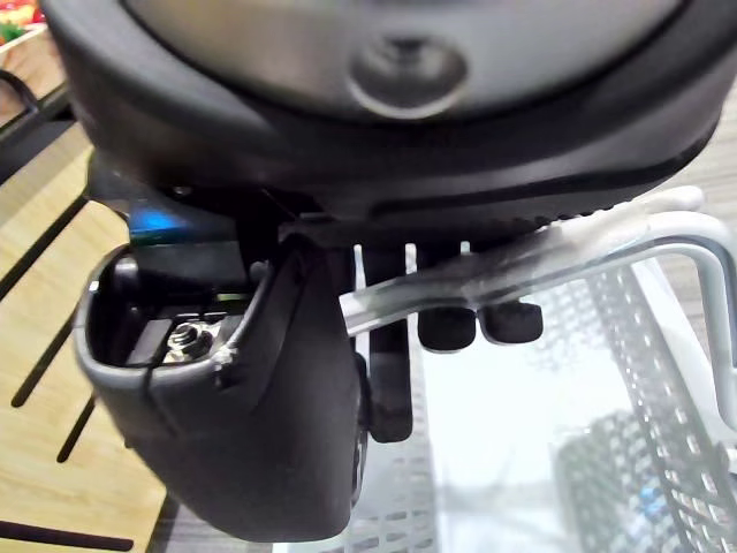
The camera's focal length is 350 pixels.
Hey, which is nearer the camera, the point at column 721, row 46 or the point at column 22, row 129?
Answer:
The point at column 721, row 46
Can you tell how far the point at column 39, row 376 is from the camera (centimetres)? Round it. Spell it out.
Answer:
Forty-four centimetres
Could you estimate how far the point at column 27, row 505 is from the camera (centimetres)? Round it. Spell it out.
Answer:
Forty-one centimetres
